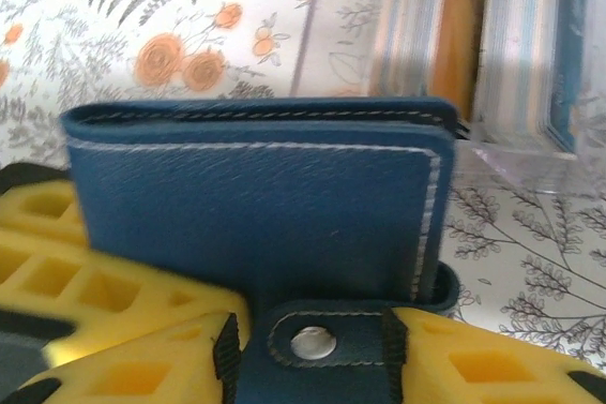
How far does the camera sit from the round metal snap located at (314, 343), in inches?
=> 3.5
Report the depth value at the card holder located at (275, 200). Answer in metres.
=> 0.079
